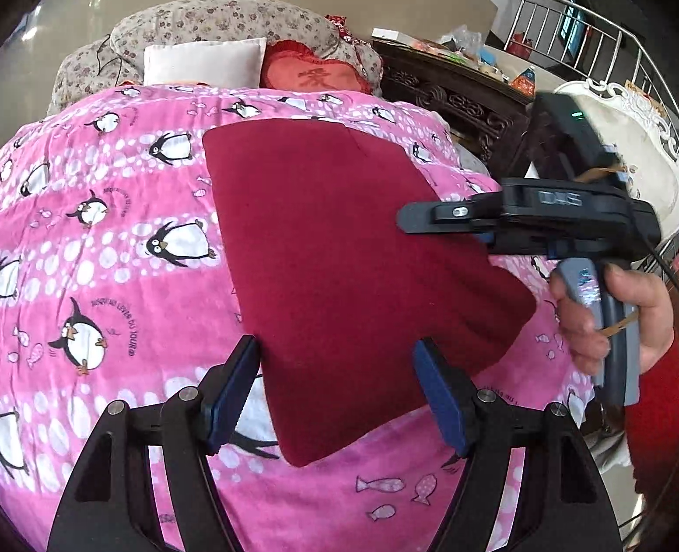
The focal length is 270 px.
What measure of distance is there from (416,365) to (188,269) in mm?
156

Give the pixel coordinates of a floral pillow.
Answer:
[217,21]

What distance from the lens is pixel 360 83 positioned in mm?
806

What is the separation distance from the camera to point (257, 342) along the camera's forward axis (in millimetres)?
115

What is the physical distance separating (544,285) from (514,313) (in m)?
0.174

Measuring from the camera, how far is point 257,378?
13.4cm

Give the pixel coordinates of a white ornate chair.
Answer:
[636,135]

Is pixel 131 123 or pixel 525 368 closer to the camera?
pixel 525 368

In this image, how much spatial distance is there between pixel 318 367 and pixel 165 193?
211 mm

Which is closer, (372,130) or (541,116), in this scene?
(541,116)

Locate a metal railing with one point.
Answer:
[646,61]

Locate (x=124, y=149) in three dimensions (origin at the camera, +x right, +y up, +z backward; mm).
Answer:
(-238, 141, -202)

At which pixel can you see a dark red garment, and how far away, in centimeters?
(339,235), 15.6 centimeters

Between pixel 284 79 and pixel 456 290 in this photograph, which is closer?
pixel 456 290

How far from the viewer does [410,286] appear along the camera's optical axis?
14.9 centimetres

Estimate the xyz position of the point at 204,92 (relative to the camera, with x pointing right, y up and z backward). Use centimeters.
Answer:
(-25.1, 34.3, -37.0)

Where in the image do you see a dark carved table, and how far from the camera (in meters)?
[453, 95], 0.882 meters

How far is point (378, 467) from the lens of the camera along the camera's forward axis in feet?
0.368

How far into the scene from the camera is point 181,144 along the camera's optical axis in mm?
237

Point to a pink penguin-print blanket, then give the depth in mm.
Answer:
[120,262], 151 mm

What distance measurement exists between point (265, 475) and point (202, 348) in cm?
7.8

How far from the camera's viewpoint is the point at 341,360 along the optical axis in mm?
123

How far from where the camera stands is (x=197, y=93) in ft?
1.180
